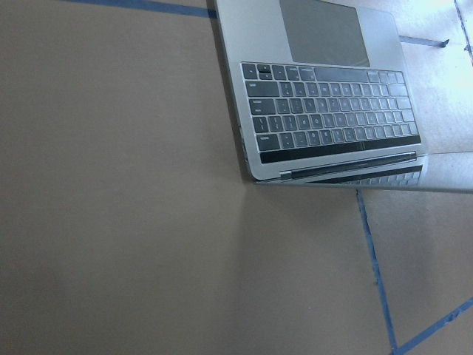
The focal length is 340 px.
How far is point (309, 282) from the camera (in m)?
0.345
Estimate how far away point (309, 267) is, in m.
0.349
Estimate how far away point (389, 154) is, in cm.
43.7
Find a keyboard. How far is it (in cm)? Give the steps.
Position in the image: (312, 111)
Edges: (326, 66), (337, 153)
Size in pixels = sqrt((337 - 326)^2 + (153 - 66)^2) = 88 px
Physical size: about 10.5 cm
Distance = focal length * physical size / size in pixels = 340 * 10.5 / 88 = 40.6 cm
